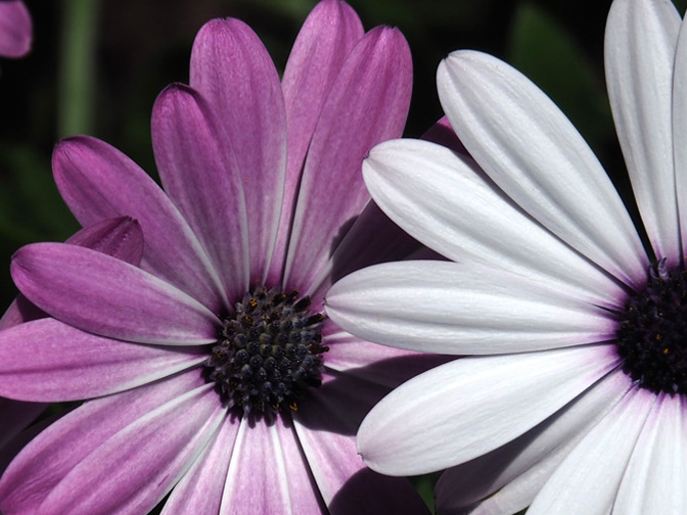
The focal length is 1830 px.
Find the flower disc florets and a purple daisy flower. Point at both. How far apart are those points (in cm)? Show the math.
Flower disc florets: at (267, 354), depth ≈ 17.2 cm
Purple daisy flower: at (231, 352), depth ≈ 17.2 cm
Gap in the image plane ≈ 0.3 cm
Depth gap = 17.2 - 17.2 = 0.0 cm
Straight-line distance = √(gap in the image plane² + depth gap²) = √(0.3² + 0.0²) = 0.3 cm
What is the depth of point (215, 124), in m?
0.16
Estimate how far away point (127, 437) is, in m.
0.16
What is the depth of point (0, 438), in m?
0.17
